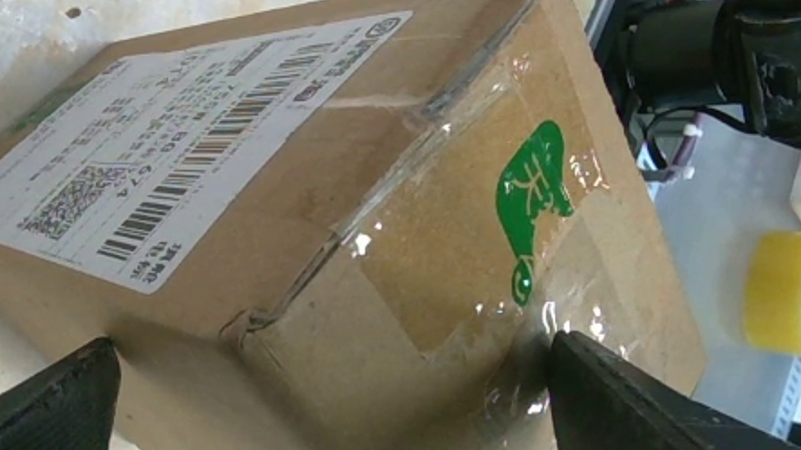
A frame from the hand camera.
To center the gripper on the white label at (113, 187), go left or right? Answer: That's left.
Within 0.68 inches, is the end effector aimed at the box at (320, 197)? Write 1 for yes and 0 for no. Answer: 0
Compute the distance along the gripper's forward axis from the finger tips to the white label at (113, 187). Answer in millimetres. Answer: Close to 35 millimetres.
